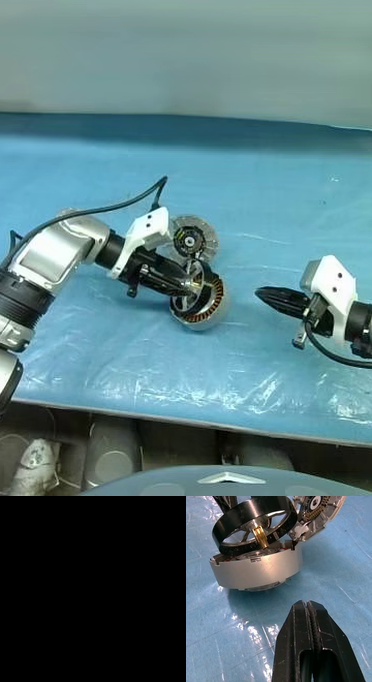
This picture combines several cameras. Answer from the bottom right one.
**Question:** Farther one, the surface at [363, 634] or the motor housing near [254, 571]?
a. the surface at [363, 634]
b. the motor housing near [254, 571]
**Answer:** a. the surface at [363, 634]

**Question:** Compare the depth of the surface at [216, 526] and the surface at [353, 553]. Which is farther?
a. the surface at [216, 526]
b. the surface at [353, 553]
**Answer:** b. the surface at [353, 553]

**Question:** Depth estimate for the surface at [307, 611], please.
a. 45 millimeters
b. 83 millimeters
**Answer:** b. 83 millimeters

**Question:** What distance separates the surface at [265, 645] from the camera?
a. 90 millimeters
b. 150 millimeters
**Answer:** b. 150 millimeters

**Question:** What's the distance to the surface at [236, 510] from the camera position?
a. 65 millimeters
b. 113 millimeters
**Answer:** b. 113 millimeters

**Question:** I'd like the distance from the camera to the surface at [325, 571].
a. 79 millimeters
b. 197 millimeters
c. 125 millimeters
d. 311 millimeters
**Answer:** b. 197 millimeters

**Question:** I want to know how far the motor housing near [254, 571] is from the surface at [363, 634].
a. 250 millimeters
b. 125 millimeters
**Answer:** b. 125 millimeters

